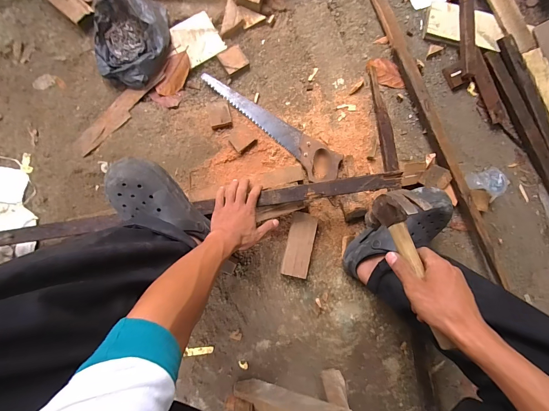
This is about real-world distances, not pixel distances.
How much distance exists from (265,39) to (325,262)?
0.592 meters

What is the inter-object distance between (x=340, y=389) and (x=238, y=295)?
0.300 meters

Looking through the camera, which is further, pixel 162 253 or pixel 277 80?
pixel 277 80

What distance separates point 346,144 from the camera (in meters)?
0.726

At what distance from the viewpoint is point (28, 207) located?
710 millimetres

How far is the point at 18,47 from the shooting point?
72.0 centimetres

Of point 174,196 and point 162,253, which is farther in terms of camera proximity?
point 174,196

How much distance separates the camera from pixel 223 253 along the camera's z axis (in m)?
0.463

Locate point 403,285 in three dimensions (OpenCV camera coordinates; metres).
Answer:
(0.170, 0.104, 0.380)

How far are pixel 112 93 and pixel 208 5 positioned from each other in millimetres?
324

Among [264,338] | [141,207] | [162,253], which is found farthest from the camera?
[264,338]

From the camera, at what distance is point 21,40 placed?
0.723m

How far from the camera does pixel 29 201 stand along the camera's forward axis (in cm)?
71.0

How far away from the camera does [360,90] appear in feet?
2.406

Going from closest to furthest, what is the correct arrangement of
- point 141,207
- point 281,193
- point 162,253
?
point 162,253
point 141,207
point 281,193

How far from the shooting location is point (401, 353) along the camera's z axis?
0.721 metres

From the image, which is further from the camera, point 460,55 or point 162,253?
point 460,55

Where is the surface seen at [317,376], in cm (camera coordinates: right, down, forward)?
(10.5, 40.7, 71.3)

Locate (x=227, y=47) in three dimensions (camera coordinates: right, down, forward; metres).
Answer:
(-0.117, -0.405, 0.739)

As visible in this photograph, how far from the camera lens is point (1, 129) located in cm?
71.6

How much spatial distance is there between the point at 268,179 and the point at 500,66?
2.200 feet

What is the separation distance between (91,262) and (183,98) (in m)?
0.499

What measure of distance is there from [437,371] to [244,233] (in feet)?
1.960
